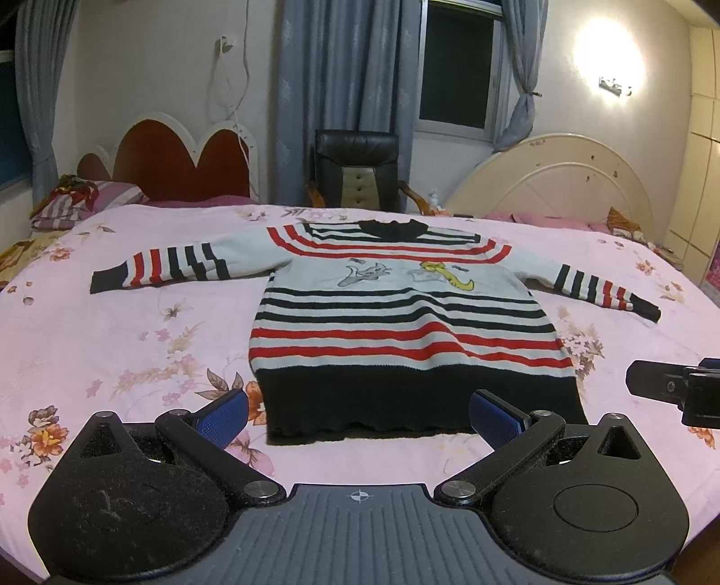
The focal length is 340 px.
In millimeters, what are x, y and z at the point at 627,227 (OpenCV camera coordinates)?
(2045, -659, 1930)

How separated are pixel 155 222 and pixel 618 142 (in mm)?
2762

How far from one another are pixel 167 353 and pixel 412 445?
12.74 inches

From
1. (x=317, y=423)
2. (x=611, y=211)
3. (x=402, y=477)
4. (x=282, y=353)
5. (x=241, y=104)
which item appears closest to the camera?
(x=402, y=477)

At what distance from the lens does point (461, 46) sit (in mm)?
1503

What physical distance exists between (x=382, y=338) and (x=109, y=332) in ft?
1.316

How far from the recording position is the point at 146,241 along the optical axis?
24.21 inches

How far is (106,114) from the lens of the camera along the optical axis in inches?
57.34

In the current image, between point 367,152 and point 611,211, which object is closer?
point 367,152

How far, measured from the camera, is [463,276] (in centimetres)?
58.7

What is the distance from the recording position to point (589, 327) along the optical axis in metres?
0.474

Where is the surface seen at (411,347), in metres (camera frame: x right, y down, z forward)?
(0.063, 0.042, 0.418)

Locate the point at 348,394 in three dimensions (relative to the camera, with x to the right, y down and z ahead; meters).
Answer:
(-0.013, 0.086, 0.353)

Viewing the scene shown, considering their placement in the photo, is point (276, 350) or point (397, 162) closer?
point (276, 350)

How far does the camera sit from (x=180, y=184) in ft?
5.742

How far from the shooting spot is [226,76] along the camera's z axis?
1.499 metres

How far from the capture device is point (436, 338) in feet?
1.393

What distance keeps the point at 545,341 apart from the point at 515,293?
5.33 inches

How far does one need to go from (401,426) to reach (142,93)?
7.677ft

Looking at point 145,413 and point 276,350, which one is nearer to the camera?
point 145,413

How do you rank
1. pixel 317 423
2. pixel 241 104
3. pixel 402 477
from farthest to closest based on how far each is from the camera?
pixel 241 104 > pixel 317 423 > pixel 402 477

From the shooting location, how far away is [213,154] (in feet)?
5.566

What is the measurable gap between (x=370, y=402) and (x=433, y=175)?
1.902m
